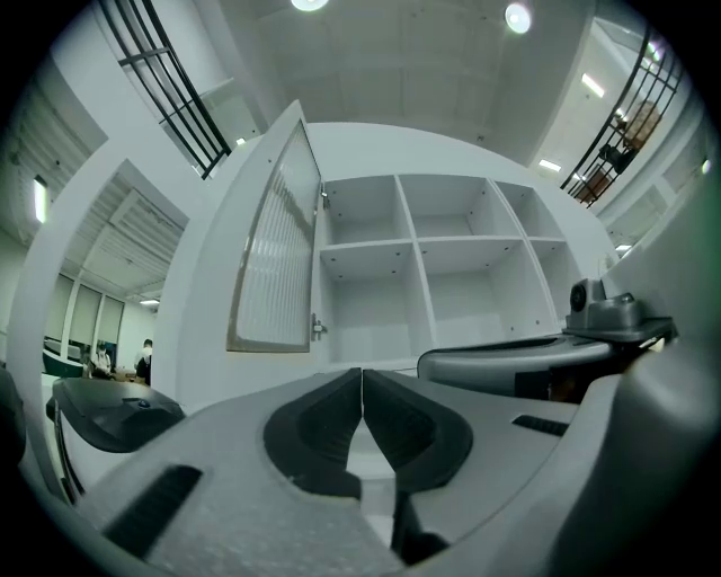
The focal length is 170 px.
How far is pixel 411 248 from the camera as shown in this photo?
0.46 meters

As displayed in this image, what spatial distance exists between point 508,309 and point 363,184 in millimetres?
727

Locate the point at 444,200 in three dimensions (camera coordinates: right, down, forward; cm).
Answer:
(36.6, -38.7, 66.1)

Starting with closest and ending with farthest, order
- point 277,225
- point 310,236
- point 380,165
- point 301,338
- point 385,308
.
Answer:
point 277,225, point 301,338, point 310,236, point 385,308, point 380,165

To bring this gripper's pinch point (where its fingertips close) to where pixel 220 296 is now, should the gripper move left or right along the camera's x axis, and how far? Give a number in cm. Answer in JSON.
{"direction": "left", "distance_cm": 14.6}

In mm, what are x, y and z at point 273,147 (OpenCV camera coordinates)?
(-155, -246, 227)

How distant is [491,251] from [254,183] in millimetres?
676

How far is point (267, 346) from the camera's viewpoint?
20.5 cm

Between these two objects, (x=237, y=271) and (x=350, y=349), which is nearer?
(x=237, y=271)

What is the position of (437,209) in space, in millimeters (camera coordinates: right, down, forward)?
(354, -365, 712)

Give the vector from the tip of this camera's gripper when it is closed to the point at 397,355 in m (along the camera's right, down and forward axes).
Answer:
(0.116, 0.185, 0.451)

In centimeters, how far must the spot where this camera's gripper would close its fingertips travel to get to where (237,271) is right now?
17.2

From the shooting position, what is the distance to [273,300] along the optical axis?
0.764 ft

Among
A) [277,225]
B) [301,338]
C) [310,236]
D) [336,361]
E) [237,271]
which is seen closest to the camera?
[237,271]

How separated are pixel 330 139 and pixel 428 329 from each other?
1.65 m

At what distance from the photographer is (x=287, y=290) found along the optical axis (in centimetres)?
27.9

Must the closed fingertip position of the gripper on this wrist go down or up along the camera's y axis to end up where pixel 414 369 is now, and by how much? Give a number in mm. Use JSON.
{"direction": "down", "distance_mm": 116}

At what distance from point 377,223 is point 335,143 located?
3.251 feet

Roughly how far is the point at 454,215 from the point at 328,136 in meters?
1.32

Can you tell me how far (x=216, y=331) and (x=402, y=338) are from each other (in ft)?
1.80

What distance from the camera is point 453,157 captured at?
0.96 metres

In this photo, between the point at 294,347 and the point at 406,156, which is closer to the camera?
the point at 294,347

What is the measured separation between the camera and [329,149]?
1.09 m

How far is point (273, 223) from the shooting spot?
0.24m

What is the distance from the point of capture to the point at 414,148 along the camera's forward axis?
1022 millimetres

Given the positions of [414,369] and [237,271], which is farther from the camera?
[414,369]

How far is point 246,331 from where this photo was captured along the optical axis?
169mm
